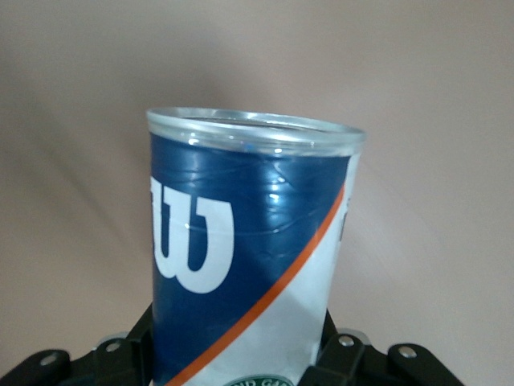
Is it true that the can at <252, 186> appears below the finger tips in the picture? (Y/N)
N.

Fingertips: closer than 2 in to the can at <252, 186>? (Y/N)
N.

